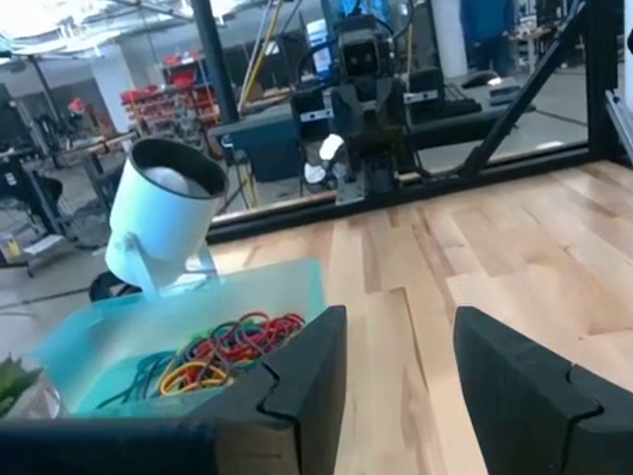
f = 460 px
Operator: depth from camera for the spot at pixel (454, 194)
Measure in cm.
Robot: 51.3
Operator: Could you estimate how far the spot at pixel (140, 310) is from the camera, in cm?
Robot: 43.9
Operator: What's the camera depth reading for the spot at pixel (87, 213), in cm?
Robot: 346.1
